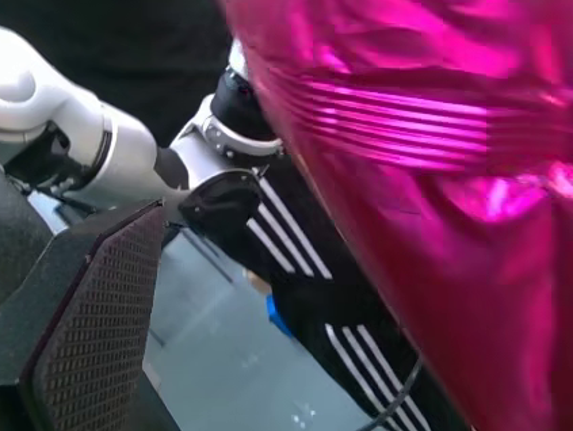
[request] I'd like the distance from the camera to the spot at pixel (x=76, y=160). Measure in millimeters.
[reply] 311 millimeters
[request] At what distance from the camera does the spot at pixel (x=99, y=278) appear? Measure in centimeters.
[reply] 7.4 centimeters
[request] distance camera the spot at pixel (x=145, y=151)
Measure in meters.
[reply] 0.354 meters
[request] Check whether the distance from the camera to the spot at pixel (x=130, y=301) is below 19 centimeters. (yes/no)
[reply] yes
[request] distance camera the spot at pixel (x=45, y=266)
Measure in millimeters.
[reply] 74 millimeters
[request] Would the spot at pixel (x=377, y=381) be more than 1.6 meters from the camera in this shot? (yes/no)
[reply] no
